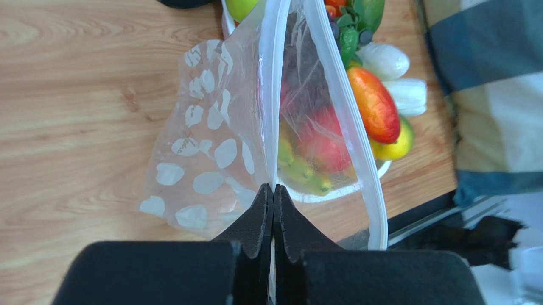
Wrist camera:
Question: How far is point <415, 169> from where the picture was taken in millimeters? Reply in plain English.
Answer: Depth: 596 mm.

Question: What's the camera's distance to point <430, 57> in millimeters? Reply in plain English.
Answer: Looks like 663 mm.

Question: Which one is farther, camera-wise: point <403, 176> or point <164, 20>? Reply in plain English.
Answer: Point <403, 176> is the farther one.

Question: depth from camera for point <473, 221>
In millimeters, please. Reply in plain English.
Answer: Depth: 664 mm.

